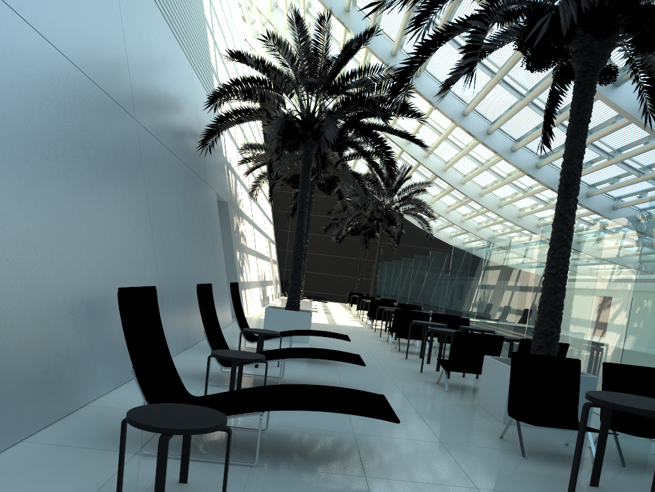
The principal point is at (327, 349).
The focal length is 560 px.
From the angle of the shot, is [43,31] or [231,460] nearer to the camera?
[231,460]

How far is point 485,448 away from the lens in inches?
203

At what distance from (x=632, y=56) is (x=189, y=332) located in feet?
25.0

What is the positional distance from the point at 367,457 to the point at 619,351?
14.6ft

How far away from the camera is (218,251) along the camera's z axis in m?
13.2

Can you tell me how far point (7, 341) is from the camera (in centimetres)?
388

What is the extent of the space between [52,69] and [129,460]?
12.3 ft

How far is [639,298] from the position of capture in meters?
6.14

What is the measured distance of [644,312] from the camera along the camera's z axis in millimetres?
6164

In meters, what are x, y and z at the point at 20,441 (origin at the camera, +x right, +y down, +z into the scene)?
(-2.16, 0.64, 3.91)

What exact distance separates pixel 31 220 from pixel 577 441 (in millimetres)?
4473

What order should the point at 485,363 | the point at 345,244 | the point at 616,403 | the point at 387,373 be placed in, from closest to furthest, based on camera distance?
the point at 616,403 < the point at 485,363 < the point at 387,373 < the point at 345,244

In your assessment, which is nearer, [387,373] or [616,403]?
[616,403]

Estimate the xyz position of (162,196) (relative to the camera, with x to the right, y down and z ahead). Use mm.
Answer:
(-2526, -2333, 8520)

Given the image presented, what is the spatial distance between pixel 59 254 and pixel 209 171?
9.00 m

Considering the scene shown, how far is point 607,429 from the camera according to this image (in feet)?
14.3

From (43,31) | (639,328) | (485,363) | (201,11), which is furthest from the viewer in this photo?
(201,11)

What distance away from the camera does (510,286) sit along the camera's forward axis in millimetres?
11426

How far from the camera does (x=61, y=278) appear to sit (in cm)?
481

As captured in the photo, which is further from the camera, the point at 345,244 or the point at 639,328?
the point at 345,244

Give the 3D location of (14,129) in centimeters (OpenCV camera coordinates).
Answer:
(-241, -169, 429)

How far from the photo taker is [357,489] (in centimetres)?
375

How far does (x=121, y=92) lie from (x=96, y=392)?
409 centimetres
